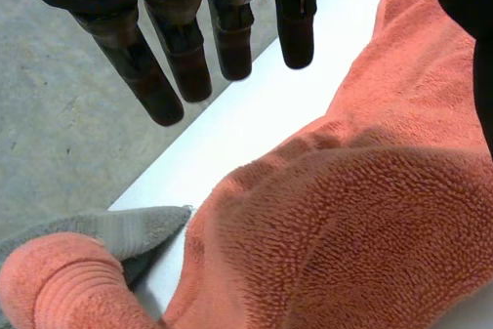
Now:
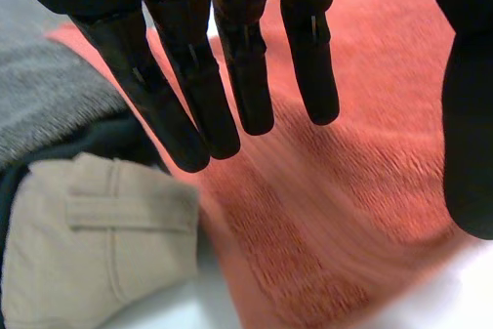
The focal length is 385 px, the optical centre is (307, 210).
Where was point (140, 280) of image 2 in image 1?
out of view
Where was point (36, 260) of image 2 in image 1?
out of view
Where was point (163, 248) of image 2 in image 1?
out of view
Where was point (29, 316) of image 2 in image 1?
out of view
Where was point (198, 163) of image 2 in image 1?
moved
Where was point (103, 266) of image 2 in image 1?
out of view
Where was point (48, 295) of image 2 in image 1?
out of view
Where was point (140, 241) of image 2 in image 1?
out of view
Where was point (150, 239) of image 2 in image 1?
out of view
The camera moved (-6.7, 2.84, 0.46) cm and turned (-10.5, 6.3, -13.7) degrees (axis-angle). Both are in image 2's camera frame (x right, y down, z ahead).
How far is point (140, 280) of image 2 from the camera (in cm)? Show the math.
Match in image 1: out of view, so can't triangulate
Depth ~ 17.7 cm
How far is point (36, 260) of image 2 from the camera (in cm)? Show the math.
Match in image 1: out of view, so can't triangulate
Depth ~ 17.9 cm
